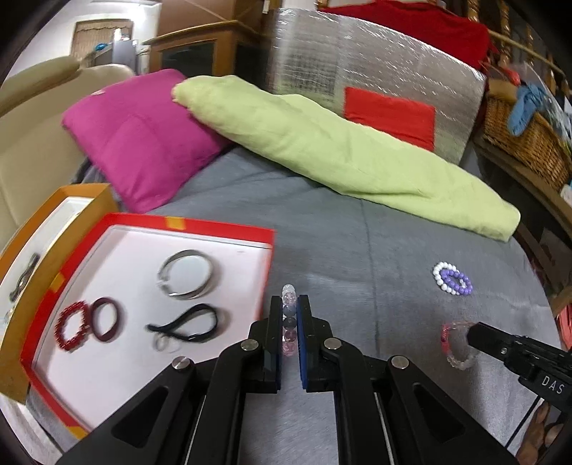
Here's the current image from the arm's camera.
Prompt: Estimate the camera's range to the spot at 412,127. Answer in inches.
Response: about 27.0 in

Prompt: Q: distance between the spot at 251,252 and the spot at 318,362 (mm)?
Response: about 184 mm

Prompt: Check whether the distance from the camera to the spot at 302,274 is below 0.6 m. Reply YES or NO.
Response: YES

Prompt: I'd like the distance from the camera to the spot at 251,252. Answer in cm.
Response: about 24.6 cm

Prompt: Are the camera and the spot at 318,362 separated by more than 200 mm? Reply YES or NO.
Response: NO

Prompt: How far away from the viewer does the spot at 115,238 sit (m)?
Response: about 0.249 m

